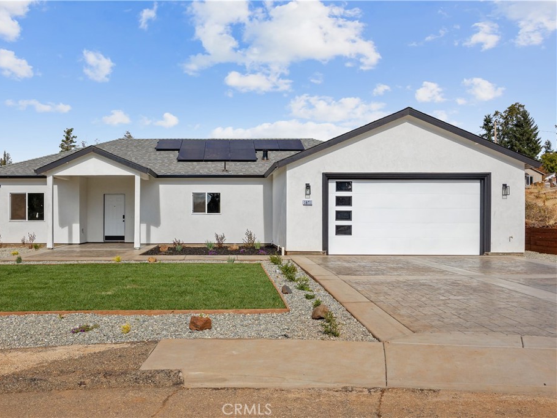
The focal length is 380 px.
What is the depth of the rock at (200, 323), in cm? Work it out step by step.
Edges: (188, 323), (212, 323)
Real size ~ 32.8 cm
Size in the image = 212 - 188 = 24 px
Distance from the camera = focal length * real size / size in the image = 380 * 32.8 / 24 = 519.3 cm
